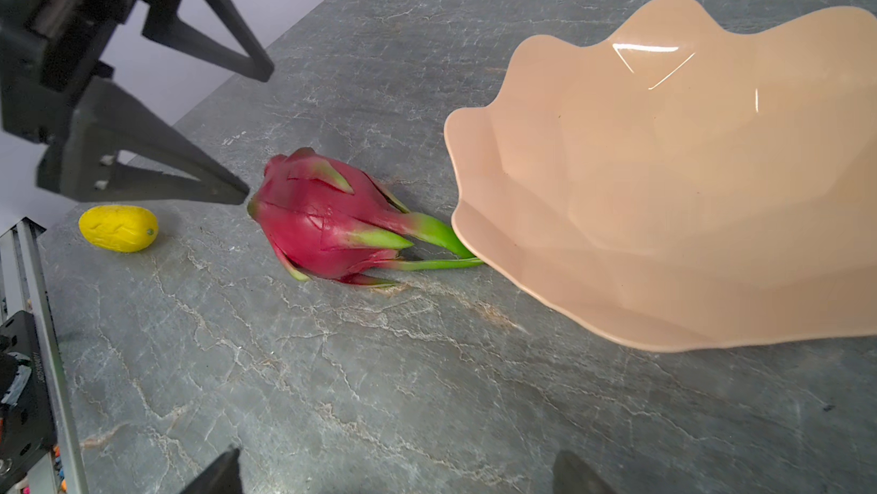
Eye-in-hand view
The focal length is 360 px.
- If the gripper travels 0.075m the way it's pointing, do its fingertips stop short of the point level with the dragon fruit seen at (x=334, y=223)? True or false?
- true
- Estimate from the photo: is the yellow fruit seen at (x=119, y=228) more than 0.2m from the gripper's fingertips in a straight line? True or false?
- true
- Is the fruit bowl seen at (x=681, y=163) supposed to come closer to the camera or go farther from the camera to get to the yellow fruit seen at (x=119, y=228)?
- farther
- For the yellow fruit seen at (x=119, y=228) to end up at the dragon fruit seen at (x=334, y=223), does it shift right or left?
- right
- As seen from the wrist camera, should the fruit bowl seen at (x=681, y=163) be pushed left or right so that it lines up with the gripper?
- left
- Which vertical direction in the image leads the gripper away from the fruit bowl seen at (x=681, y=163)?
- down
